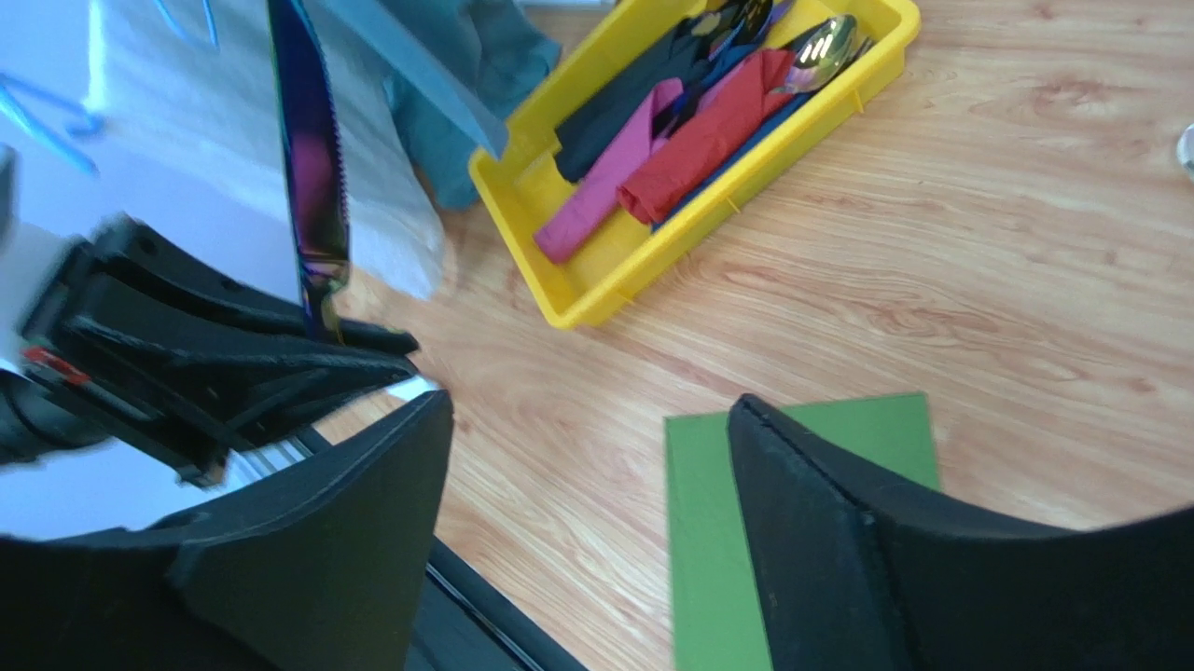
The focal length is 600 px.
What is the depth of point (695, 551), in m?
0.482
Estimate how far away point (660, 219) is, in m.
0.533
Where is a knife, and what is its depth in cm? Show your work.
Location: (311, 169)
Edges: (284, 172), (342, 166)
Size in pixels = sqrt((342 - 284)^2 + (172 - 166)^2) = 58 px
Actual size ≈ 1.8 cm
Distance = focal length * actual size / size in pixels = 600 * 1.8 / 58 = 18.6 cm
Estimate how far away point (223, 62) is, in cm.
53.4
